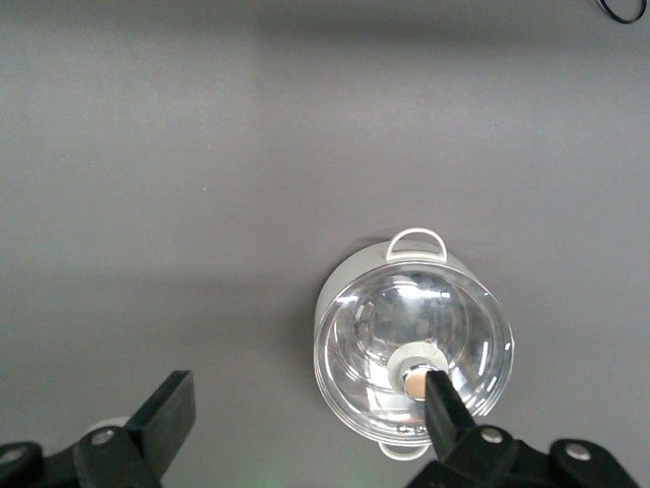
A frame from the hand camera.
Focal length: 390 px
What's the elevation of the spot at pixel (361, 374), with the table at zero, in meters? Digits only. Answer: 0.062
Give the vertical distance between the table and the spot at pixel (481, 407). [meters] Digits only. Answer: 0.133
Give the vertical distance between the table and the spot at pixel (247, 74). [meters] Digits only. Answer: 0.000
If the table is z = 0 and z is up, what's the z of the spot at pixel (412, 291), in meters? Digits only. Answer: 0.037
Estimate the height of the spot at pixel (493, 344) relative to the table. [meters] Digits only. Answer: 0.105
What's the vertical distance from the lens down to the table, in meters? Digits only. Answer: 0.571
